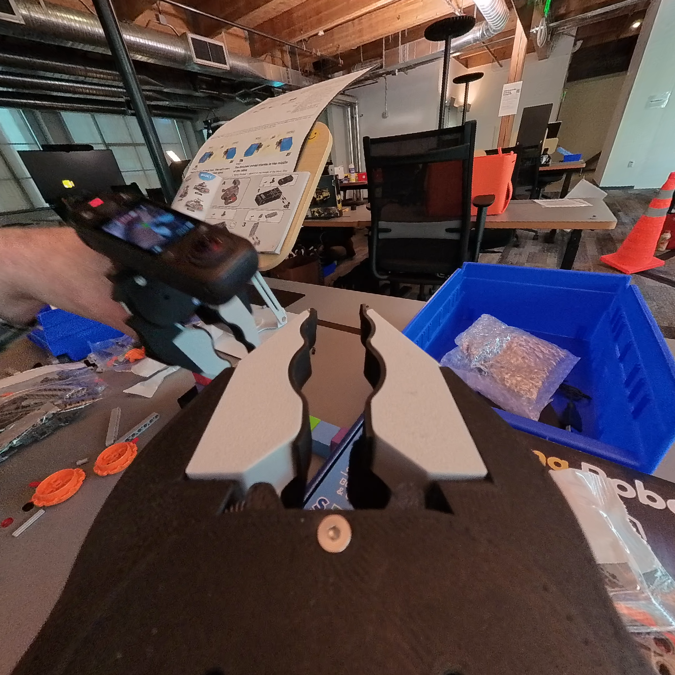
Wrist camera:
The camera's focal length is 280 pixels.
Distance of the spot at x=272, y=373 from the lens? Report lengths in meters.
0.090 m

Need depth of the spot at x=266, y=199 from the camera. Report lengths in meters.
0.410 m

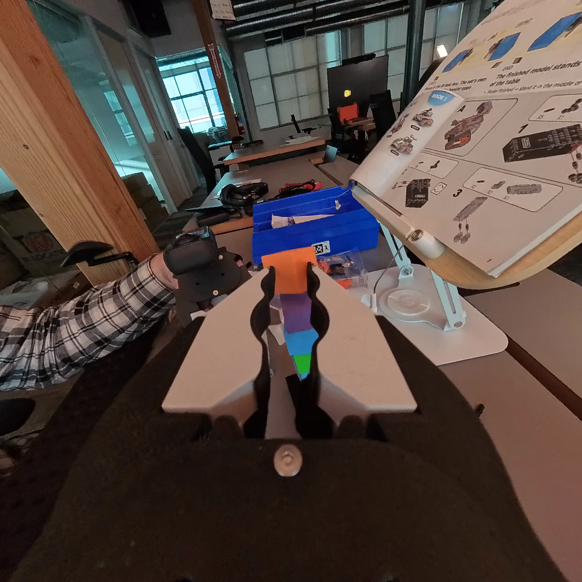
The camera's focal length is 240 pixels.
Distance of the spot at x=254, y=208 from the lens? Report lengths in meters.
0.672 m

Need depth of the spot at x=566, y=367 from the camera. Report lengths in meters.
0.274 m

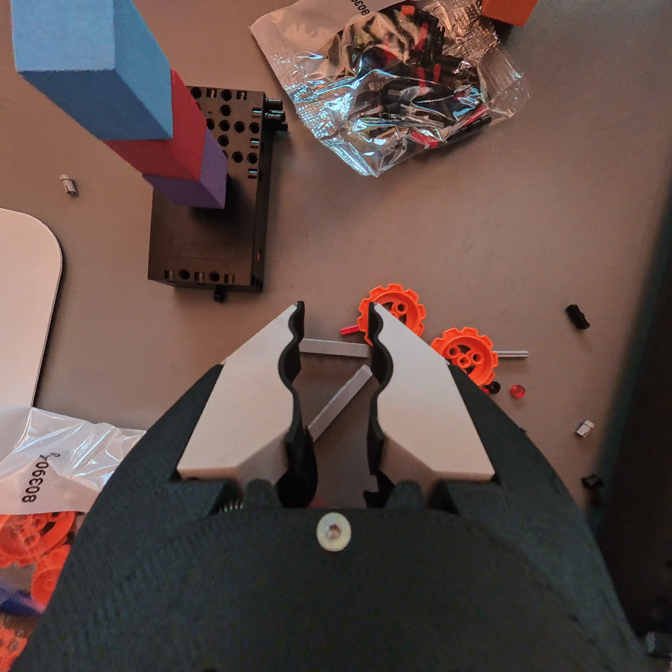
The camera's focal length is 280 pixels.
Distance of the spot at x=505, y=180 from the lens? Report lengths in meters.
0.175 m

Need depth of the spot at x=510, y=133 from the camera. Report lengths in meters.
0.174 m

